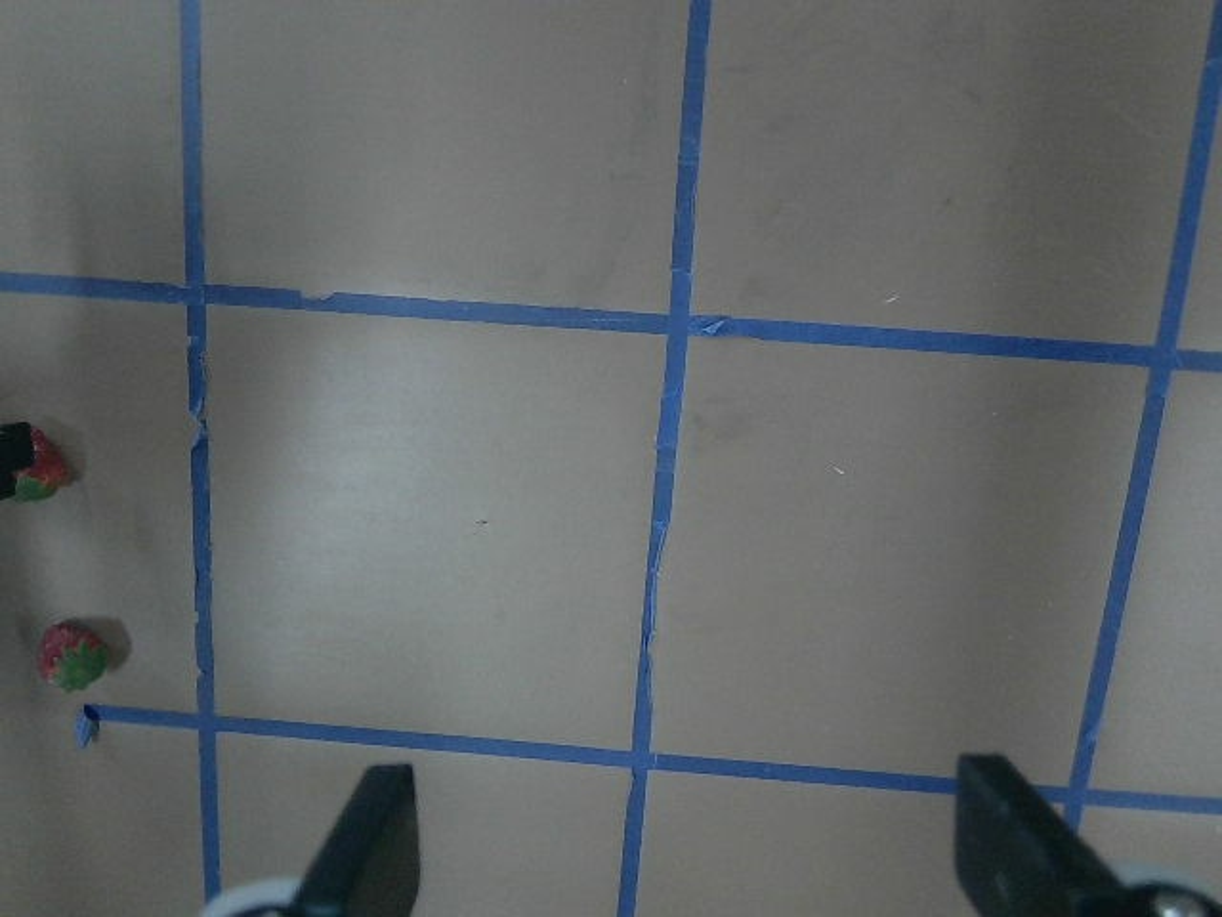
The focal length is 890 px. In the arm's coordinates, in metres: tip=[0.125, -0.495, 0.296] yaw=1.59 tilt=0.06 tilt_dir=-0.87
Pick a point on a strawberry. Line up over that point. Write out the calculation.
Strawberry: at (73, 654)
Where the gripper would land: (668, 491)
Error right in the image ≈ -0.317 m
Error up in the image ≈ -0.080 m
Image right, in the arm's axes = (cos(yaw), sin(yaw)) = (cos(1.59), sin(1.59)) = (-0.019, 1.000)
Image up, in the arm's axes = (-sin(yaw), cos(yaw)) = (-1.000, -0.019)
Move = error right · image right + error up · image up = -0.317 · (-0.019, 1.000) + (-0.080) · (-1.000, -0.019) = (0.086, -0.315) m
Target = tip + move = (0.125, -0.495) + (0.086, -0.315) = (0.211, -0.810) m
Length of the move = √(0.086² + (-0.315)²) = 0.327 m
Lined up to begin with (within 0.02 m)? 0.327 ≥ 0.02, so no
